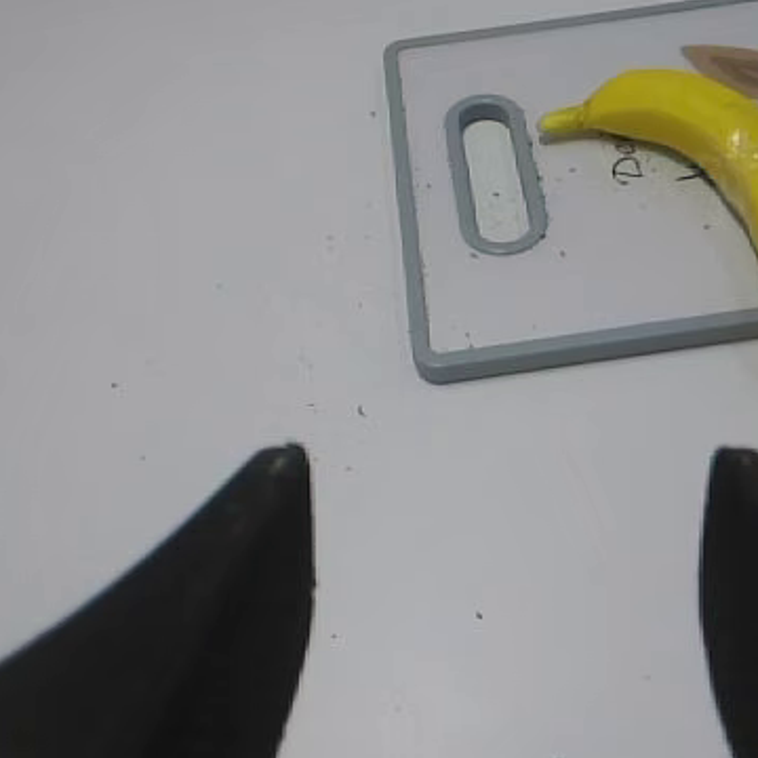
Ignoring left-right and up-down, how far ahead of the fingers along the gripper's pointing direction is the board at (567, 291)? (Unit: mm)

314 millimetres

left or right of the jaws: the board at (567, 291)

Right

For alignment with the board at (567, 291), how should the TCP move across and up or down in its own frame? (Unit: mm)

Right: 32 millimetres, down: 105 millimetres

